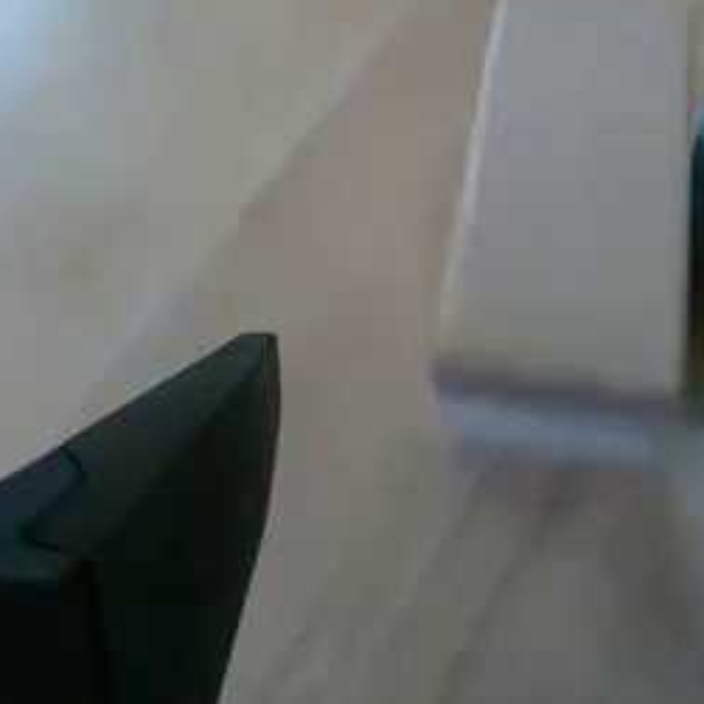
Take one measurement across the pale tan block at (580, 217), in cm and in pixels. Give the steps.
Real size ≈ 2.9 cm
Endpoints: (458, 208), (685, 225)
Apparent size = √((685 - 458)² + (225 - 208)²) = 228 px
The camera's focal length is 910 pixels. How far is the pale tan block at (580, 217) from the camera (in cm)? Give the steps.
Depth = focal length × real size / apparent size = 910 × 2.9 / 228 = 11.6 cm
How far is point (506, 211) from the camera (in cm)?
11.8
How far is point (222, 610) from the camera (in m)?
0.09
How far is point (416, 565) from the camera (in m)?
0.12
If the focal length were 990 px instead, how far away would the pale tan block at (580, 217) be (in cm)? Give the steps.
Depth = focal length × real size / apparent size = 990 × 2.9 / 228 = 12.6 cm
